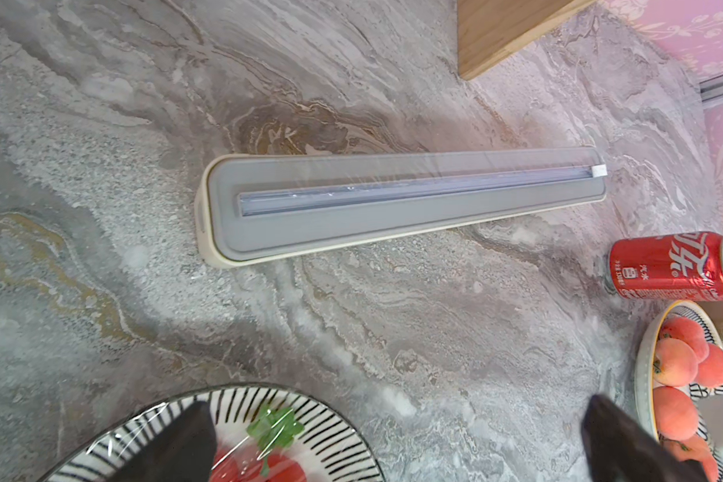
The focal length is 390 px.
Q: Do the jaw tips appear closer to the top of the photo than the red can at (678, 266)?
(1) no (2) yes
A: 1
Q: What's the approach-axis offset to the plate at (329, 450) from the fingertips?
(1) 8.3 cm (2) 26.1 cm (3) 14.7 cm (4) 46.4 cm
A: 1
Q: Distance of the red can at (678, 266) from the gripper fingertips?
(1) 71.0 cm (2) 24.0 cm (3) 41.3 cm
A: 3
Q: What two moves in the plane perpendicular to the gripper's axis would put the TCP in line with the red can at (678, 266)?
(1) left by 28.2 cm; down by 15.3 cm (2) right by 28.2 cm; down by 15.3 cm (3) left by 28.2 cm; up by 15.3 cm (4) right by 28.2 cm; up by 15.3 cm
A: 2
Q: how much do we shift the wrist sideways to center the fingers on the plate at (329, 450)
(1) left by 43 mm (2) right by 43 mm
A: 1
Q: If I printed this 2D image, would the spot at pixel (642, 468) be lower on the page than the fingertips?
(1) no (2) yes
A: 2
